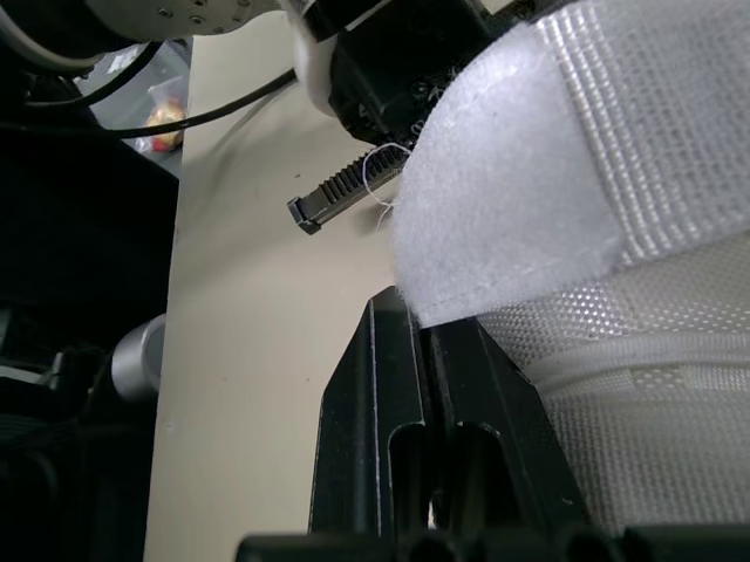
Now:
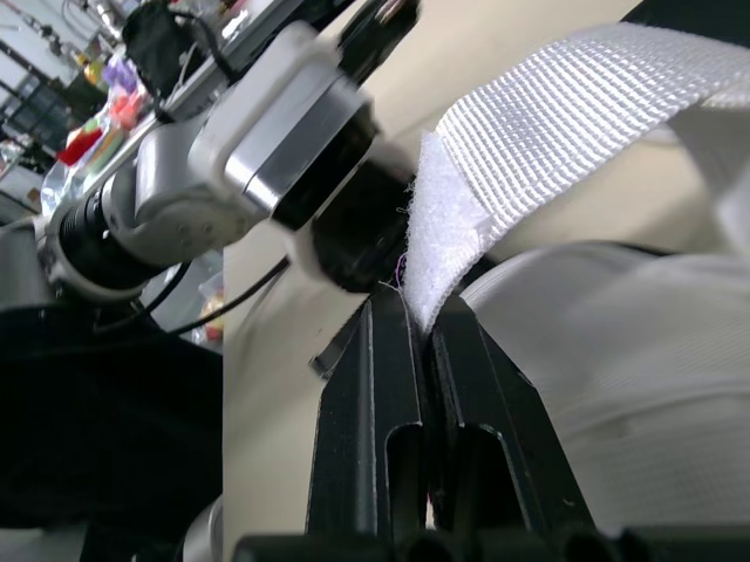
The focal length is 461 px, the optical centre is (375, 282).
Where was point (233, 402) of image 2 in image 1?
[195, 229]
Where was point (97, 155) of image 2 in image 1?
out of view
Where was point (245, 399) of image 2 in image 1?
[209, 230]
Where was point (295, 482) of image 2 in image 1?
[258, 332]
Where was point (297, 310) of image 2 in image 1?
[286, 143]
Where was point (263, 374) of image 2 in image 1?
[234, 206]
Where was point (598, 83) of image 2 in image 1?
out of view
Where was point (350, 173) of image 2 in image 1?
out of view
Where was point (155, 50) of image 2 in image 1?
out of view
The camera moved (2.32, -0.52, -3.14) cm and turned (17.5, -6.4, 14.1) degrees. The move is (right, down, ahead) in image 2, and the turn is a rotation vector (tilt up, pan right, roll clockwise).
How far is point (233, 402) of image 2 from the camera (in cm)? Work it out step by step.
Match in image 1: (195, 229)
Lens distortion: small
With the camera's turn undone = (195, 229) rotated by (-17.5, 6.4, -14.1) degrees = (258, 408)
Disparity in x = 258 - 233 = 25 px
Pixels from centre = 258 - 375 = -117 px
Depth = (focal length × move right - pixels from centre × move ahead) / disparity = (461 × 2.32 - (-117) × (-3.14)) / 25 = (1069.52 - 367.38) / 25 = 702.14 / 25 = 28.1 cm
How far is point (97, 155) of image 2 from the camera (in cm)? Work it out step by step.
Match in image 1: out of view, so can't triangulate
Depth ≈ 106.7 cm
